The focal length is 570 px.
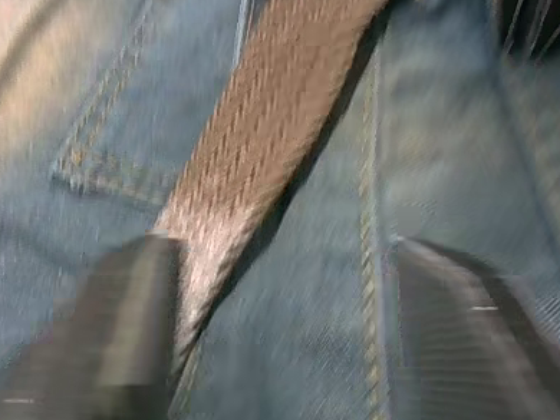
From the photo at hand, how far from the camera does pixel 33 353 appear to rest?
6.5cm

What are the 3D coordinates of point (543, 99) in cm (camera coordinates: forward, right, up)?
(15.5, 7.1, 3.0)

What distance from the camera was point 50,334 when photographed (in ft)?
0.222

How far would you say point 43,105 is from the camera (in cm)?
17.9

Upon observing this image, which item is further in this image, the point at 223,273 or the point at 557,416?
the point at 223,273

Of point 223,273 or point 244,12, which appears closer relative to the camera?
point 223,273

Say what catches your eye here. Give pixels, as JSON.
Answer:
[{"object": "dark-brown braided belt", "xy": [274, 102]}]

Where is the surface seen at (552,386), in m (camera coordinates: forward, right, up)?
(0.062, 0.030, -0.019)

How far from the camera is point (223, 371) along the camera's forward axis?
119 millimetres

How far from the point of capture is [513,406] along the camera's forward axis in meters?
0.062

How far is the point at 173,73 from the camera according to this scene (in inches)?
6.93

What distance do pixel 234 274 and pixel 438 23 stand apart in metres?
0.100

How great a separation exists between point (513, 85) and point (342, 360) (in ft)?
0.307

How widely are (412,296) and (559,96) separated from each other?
9.5 centimetres

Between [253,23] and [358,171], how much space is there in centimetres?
6.5

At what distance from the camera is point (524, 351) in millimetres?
66

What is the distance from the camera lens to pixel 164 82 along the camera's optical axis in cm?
17.5

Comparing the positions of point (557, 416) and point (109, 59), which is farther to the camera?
point (109, 59)
